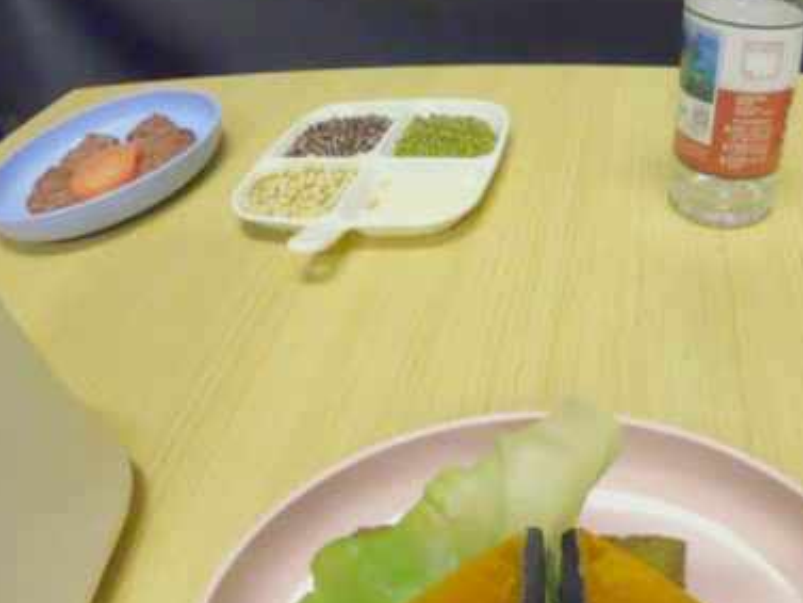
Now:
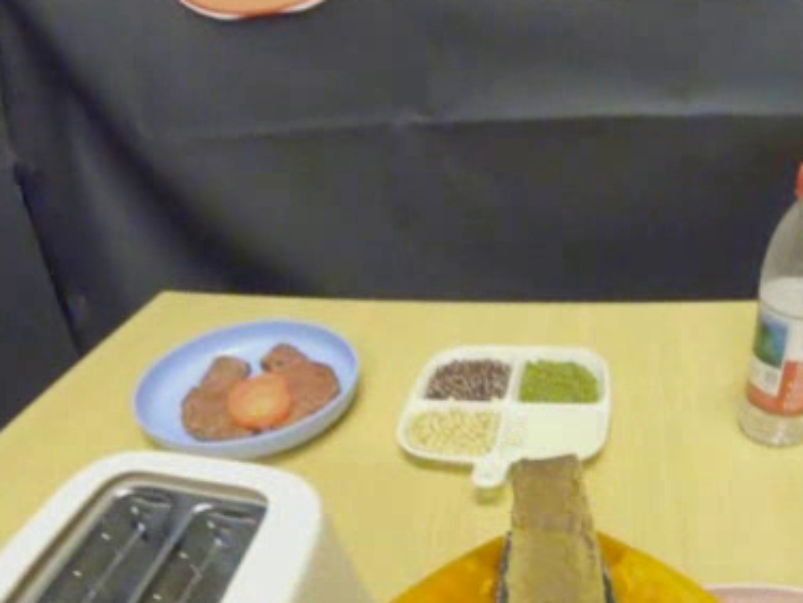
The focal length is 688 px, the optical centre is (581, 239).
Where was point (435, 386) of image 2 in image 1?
[299, 144]
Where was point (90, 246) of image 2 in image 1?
[15, 61]
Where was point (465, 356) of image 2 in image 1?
[346, 113]
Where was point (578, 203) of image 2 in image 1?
out of view
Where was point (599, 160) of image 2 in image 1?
out of view
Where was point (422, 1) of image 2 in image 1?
out of view
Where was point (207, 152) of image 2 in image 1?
out of view
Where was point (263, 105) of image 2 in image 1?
out of view
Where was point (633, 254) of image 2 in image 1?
[582, 29]
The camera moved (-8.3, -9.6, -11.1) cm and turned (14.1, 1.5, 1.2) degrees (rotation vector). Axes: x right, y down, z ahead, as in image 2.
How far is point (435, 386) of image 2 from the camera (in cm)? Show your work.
In image 1: (299, 144)
Lens distortion: too large to triangulate
Depth by eye ≈ 54.3 cm
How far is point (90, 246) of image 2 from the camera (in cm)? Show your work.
In image 1: (15, 61)
Lens distortion: too large to triangulate
Depth by eye ≈ 75.1 cm
